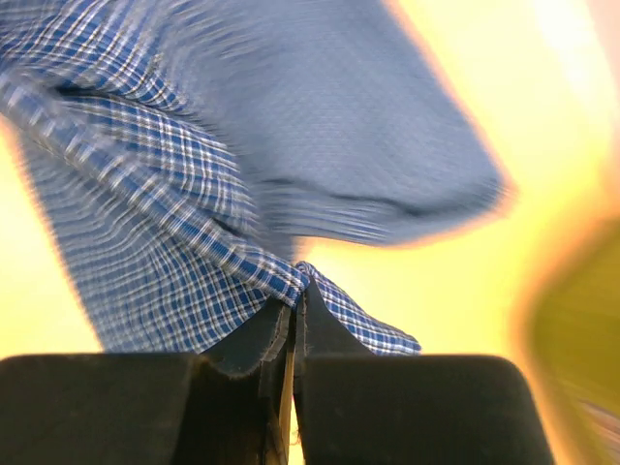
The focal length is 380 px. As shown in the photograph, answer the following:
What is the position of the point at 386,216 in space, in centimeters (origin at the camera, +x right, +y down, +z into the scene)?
(6.5, -1.7, 33.6)

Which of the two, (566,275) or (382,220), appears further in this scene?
(566,275)

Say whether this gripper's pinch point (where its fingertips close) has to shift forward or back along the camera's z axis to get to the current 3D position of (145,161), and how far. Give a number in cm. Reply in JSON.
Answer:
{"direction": "forward", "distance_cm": 10.2}

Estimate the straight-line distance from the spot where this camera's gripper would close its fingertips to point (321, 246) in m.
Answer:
0.179

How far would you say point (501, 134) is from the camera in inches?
15.23

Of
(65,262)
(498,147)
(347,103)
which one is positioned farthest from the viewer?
(498,147)

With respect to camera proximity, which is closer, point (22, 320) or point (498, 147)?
point (22, 320)

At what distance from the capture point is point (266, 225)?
307 millimetres

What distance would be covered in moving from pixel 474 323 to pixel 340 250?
0.172m

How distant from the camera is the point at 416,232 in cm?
35.5

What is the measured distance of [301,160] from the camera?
301mm

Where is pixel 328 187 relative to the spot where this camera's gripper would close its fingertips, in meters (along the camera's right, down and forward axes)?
(0.019, -0.058, 0.161)

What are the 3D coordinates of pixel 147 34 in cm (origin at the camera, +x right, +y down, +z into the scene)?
(-11.2, -13.7, 25.9)

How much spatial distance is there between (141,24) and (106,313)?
0.198 metres

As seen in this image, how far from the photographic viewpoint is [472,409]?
0.102ft

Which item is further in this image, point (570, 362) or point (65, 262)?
point (570, 362)

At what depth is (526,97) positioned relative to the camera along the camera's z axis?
1.301 ft

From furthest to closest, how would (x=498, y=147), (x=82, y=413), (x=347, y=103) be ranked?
(x=498, y=147) > (x=347, y=103) > (x=82, y=413)

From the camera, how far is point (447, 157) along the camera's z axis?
0.354 metres

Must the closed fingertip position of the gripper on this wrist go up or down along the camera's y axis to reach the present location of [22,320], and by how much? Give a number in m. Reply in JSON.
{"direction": "down", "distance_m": 0.039}

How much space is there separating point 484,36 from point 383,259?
243 millimetres

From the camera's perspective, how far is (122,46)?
248mm

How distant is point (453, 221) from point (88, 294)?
0.314 meters

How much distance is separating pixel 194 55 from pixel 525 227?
0.362m

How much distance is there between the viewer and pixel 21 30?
232 millimetres

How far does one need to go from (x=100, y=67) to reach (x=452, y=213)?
0.309m

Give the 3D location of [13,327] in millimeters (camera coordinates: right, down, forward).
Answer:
(-204, 63, 258)
